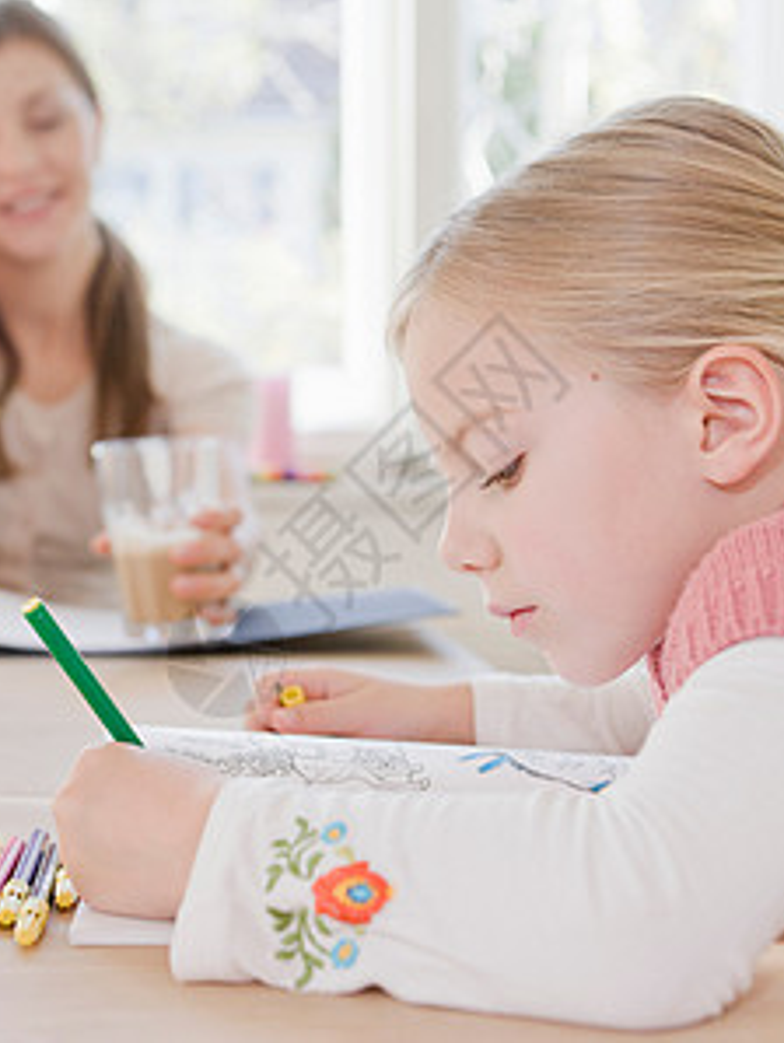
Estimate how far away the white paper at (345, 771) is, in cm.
68.5
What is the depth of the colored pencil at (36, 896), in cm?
52.5
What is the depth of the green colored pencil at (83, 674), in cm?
59.8
